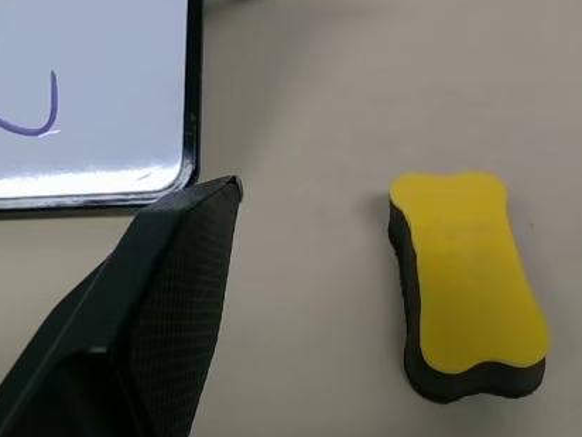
- camera range to the yellow eraser: 15 centimeters.
- the yellow eraser grasp width: 4 centimeters.
- object length the yellow eraser: 7 centimeters.
